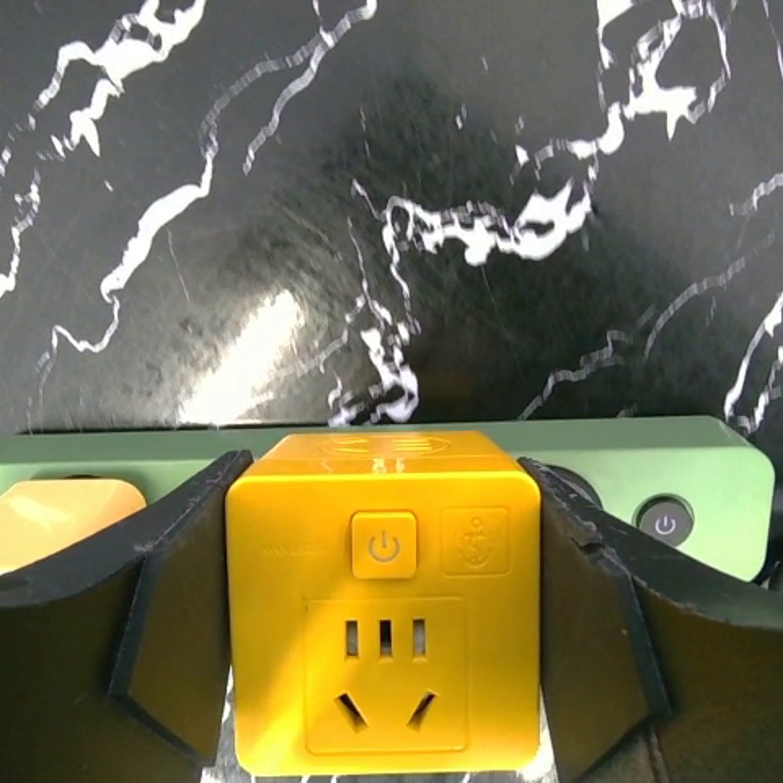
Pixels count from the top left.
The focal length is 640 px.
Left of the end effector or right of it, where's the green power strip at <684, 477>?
right
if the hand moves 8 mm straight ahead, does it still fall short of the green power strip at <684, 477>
yep
